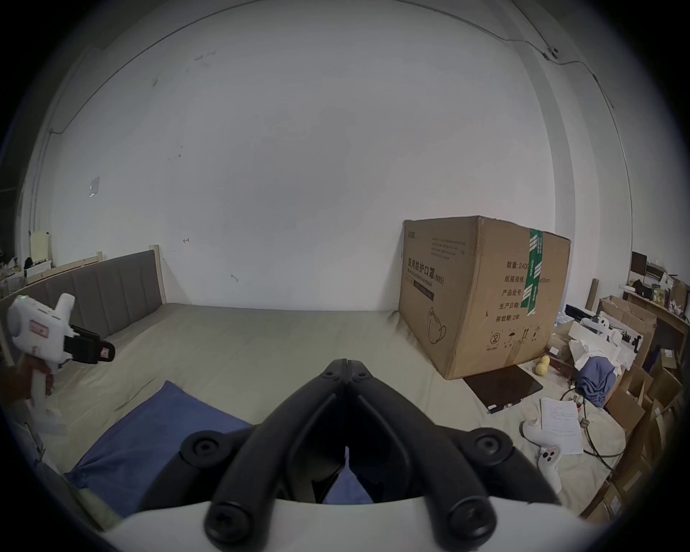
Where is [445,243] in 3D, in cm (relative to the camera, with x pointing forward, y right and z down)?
(61.6, 33.0, -10.7)

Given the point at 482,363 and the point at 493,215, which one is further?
the point at 493,215

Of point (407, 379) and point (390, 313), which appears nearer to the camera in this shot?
point (407, 379)

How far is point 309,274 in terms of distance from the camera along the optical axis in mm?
1063

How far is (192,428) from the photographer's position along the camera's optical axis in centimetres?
29.8

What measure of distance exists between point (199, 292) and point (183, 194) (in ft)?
1.989

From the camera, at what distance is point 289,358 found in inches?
25.24

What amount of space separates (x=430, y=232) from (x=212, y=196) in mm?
1113

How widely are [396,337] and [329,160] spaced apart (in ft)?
2.960

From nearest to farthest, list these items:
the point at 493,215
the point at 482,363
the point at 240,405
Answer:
the point at 240,405
the point at 482,363
the point at 493,215

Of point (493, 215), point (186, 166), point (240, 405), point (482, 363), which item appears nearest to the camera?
point (240, 405)

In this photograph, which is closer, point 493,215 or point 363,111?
point 363,111

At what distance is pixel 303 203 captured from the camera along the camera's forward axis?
97.9 cm

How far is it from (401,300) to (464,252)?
61.9 cm

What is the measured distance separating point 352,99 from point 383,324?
1211mm

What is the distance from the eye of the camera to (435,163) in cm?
95.0

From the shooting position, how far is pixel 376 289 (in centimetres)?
110.5

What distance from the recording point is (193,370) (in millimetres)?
496

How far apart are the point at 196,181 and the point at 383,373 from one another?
1.335m

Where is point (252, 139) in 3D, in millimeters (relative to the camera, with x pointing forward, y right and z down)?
(873, -500, -739)

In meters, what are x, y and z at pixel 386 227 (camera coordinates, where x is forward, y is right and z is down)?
(1.031, 0.220, -0.254)

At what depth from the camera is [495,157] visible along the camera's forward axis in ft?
3.066

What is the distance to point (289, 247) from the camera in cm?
102.6
